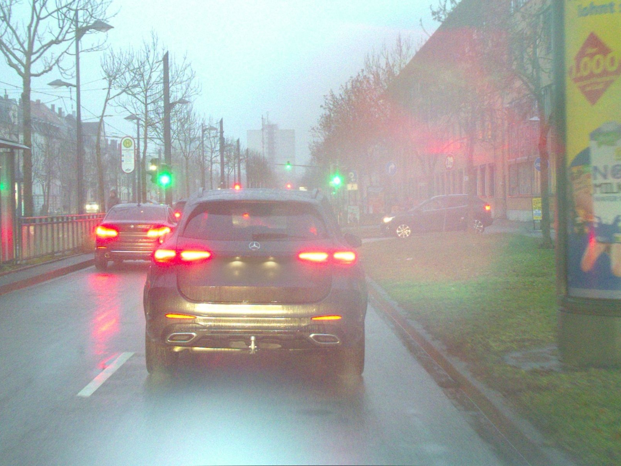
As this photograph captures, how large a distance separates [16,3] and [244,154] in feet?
74.4

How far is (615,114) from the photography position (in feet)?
35.5

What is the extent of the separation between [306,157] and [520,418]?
2722 mm

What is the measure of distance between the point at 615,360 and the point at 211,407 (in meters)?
3.30

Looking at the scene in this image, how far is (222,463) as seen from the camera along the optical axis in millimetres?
10163

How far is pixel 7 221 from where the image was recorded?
26.6 meters

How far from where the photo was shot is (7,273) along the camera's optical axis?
2413cm

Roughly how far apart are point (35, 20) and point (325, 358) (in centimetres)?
2243

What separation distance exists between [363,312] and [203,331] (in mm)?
1248

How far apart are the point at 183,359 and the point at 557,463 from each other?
3.92m

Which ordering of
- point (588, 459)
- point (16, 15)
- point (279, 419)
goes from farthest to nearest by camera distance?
point (16, 15) → point (279, 419) → point (588, 459)

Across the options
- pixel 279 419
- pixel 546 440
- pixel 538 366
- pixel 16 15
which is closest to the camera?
pixel 546 440

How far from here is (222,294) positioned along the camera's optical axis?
10294 millimetres

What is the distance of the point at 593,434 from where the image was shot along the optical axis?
7611 millimetres

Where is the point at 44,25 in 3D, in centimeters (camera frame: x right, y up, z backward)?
(-617, 477, -3076)

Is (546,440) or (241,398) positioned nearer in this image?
(546,440)

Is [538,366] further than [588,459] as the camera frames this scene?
Yes

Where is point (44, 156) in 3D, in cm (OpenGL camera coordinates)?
(-610, 174, -3043)

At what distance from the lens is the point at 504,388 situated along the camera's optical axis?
9912 millimetres

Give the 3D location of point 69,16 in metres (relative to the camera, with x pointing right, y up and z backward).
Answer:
(-5.28, 4.72, -29.09)

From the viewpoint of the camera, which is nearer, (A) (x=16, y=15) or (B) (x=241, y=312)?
(B) (x=241, y=312)

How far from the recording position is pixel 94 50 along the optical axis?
1278 inches

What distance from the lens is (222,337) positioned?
33.6 feet
